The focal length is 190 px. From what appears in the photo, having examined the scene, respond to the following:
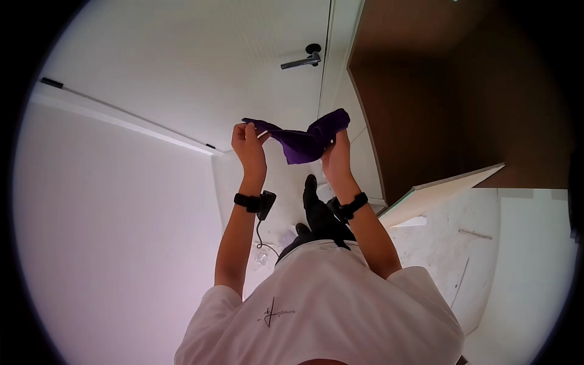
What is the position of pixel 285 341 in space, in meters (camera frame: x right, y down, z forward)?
(-0.016, 0.186, 0.186)

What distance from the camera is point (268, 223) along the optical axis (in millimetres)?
1518

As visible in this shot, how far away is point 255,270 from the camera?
155.2 cm

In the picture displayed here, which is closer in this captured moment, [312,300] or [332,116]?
[312,300]

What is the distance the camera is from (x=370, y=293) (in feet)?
0.861

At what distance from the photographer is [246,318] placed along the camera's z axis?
24.1 centimetres

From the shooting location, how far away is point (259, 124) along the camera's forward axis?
16.28 inches

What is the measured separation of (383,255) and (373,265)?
0.032 metres

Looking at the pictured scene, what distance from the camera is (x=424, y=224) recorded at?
1.449m

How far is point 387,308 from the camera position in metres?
0.211

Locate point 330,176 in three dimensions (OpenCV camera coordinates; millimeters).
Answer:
(71, -43, 411)

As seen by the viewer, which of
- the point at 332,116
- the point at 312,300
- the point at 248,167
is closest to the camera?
the point at 312,300

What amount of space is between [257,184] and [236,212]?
0.077 m

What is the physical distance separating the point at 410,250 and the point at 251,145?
1662 millimetres

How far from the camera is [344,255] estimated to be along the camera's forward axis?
42.3cm

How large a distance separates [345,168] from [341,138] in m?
0.072

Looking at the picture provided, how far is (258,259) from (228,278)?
119.7cm

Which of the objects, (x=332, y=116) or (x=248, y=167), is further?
(x=332, y=116)

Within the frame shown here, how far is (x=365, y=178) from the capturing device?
0.655m

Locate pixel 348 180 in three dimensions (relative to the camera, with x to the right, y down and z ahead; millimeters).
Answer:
(108, -33, 390)

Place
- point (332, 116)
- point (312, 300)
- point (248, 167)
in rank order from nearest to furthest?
point (312, 300) < point (248, 167) < point (332, 116)

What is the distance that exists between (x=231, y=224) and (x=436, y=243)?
186.0 cm
